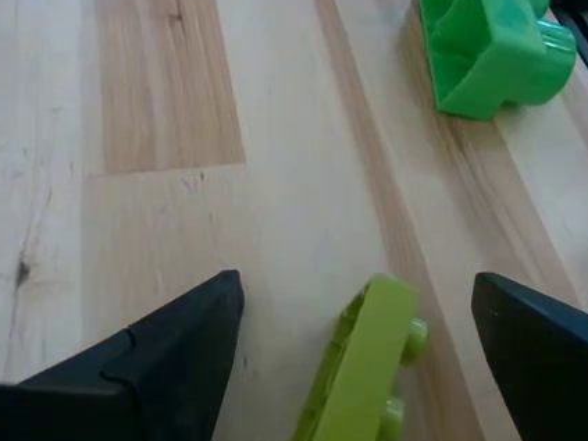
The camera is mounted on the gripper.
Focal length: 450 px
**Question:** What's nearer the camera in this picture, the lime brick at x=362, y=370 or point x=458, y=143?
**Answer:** lime brick at x=362, y=370

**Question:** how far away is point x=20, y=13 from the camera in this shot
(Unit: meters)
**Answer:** 0.135

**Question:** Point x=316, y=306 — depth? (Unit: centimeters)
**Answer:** 11.6

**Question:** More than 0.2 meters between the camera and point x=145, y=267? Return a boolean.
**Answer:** false

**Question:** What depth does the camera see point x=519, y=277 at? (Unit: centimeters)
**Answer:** 13.3

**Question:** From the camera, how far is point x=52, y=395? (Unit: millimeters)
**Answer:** 45

